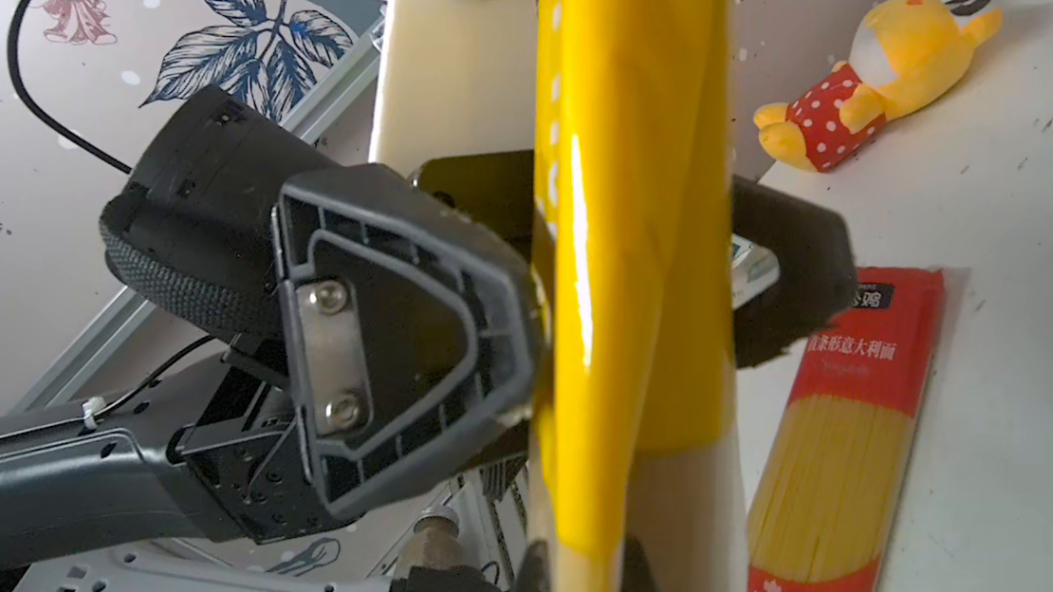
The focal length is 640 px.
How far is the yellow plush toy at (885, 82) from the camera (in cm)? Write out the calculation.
True size ≈ 7.3 cm
Opposite edges: (852, 45), (911, 111)
Size in pixels = √((911 - 852)² + (111 - 45)²) = 89 px
Distance from the camera = focal length · true size / size in pixels = 640 · 7.3 / 89 = 52.5 cm
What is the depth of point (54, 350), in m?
0.572
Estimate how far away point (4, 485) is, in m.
0.255
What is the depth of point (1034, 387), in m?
0.363
